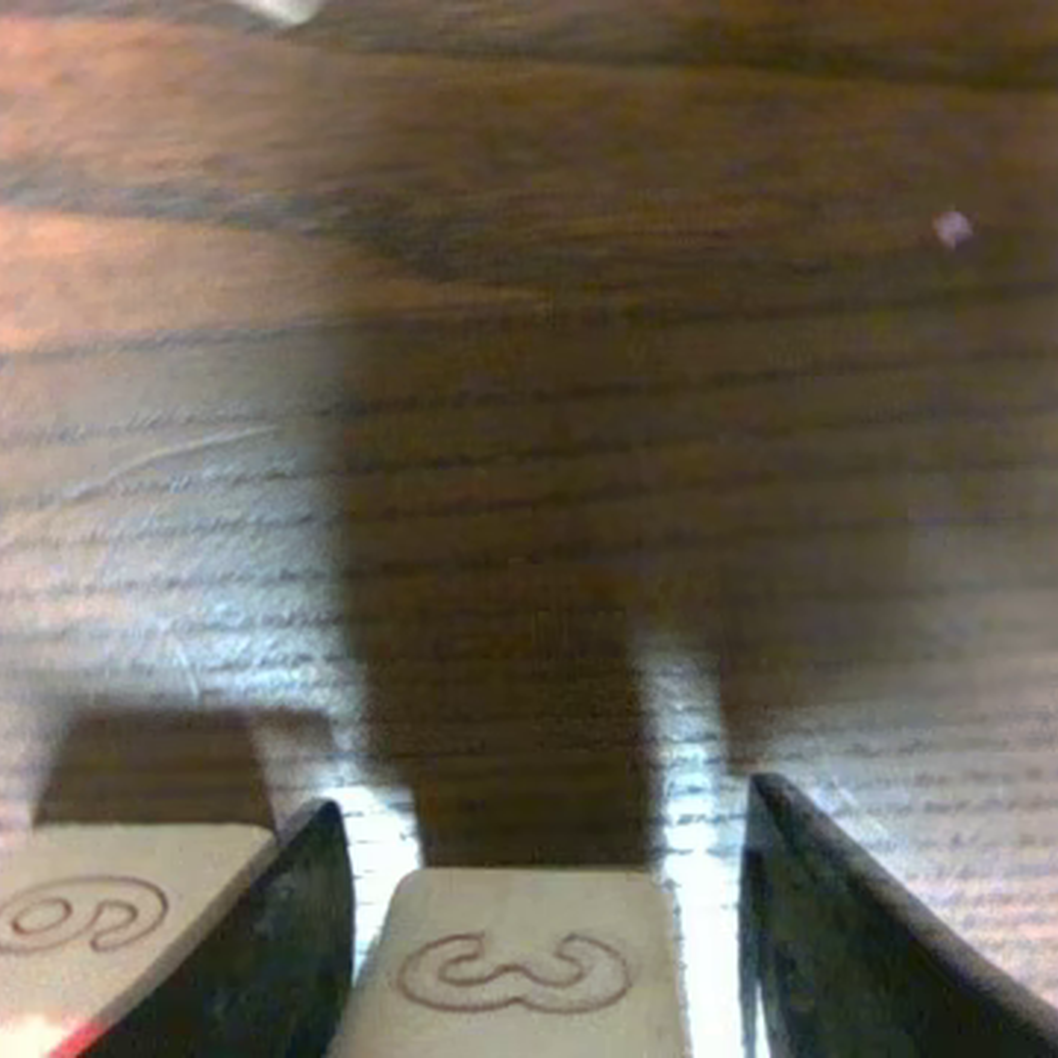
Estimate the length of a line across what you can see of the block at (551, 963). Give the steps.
Actual span ≈ 2.8 cm
Endpoints: (368, 963), (677, 963)
Span in pixels = 677 - 368 = 309 px
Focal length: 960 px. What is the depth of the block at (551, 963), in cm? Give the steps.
Distance = focal length * actual span / span in pixels = 960 * 2.8 / 309 = 8.7 cm
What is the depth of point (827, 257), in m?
0.09
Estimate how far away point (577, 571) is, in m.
0.10
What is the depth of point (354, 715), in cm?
10.5
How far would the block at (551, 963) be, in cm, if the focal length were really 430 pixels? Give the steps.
Distance = focal length * actual span / span in pixels = 430 * 2.8 / 309 = 3.9 cm
